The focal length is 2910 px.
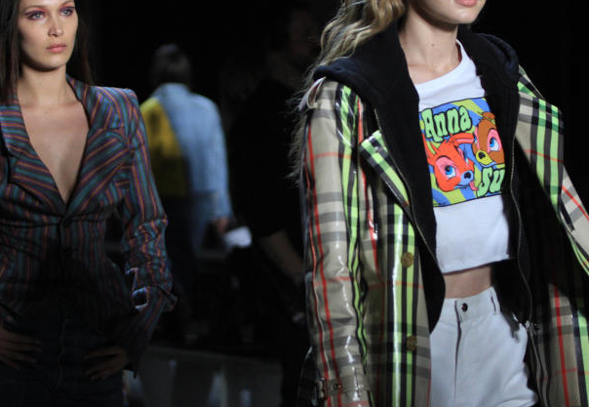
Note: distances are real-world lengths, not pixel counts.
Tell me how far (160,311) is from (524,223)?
1.36 m

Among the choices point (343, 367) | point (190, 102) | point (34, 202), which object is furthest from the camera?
point (190, 102)

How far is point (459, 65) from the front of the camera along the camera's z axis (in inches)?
194

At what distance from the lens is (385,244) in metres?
4.51

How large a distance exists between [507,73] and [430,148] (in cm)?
26

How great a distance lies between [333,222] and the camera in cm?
444

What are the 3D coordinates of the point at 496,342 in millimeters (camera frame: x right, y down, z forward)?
(326, 223, 4689)

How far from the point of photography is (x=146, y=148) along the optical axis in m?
6.11

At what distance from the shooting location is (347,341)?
436 centimetres

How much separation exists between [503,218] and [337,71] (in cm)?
39

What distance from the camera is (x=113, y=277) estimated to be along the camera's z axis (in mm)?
5879

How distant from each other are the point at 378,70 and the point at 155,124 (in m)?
9.47

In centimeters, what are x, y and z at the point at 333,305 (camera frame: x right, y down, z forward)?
(6, 15, 437)

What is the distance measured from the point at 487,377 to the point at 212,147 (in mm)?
9443

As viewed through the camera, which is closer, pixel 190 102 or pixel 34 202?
pixel 34 202

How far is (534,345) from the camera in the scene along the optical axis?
15.8ft

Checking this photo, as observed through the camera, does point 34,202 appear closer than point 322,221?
No

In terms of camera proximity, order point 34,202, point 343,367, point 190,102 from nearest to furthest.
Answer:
point 343,367, point 34,202, point 190,102

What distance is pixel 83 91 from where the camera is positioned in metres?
6.06

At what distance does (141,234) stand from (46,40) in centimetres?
47

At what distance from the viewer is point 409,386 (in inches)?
175

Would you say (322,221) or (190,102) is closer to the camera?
(322,221)

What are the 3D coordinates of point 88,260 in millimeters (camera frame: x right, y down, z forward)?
(-412, 113, 5820)
